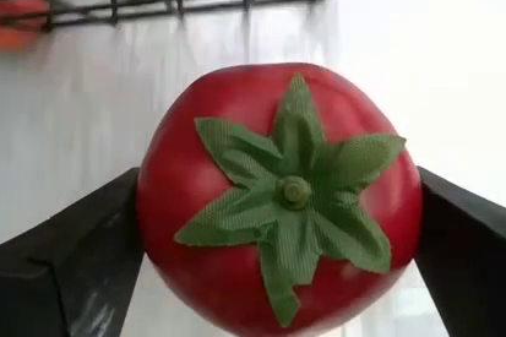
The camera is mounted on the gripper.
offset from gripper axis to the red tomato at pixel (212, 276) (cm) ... left 1.5, then down 0.0
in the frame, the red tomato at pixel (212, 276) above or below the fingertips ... below
